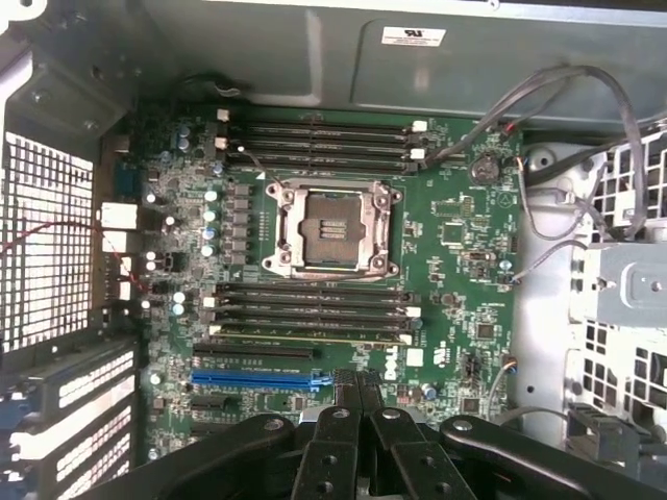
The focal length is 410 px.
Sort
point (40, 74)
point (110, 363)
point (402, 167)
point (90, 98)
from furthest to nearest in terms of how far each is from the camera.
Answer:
point (402, 167) → point (110, 363) → point (90, 98) → point (40, 74)

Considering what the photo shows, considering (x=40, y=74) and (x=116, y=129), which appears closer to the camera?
(x=40, y=74)

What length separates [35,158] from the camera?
221 millimetres

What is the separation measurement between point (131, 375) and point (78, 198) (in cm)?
13.3

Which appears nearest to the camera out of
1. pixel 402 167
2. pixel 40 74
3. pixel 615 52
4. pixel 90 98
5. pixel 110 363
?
pixel 40 74

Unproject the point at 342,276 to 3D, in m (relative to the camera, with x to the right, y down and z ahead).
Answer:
(0.008, 0.016, 0.312)

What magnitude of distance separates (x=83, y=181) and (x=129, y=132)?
5.4cm

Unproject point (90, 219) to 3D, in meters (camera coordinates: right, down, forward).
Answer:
(-0.163, -0.024, 0.275)

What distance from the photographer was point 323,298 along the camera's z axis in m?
0.31

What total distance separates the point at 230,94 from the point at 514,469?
0.28 meters

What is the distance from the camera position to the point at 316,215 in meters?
0.31

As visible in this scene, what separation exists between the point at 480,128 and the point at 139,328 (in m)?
0.28

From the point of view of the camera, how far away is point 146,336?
1.029 ft

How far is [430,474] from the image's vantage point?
0.251 feet

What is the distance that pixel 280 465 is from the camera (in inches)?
3.70

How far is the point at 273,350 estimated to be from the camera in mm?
308

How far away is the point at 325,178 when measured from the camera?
1.026 feet

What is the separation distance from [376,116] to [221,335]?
0.651 feet

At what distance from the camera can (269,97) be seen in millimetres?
308

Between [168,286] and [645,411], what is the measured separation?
34.3 centimetres

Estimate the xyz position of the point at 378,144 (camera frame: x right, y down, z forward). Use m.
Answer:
(0.035, -0.084, 0.310)

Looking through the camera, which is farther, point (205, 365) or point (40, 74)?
point (205, 365)

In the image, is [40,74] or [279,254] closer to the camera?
[40,74]
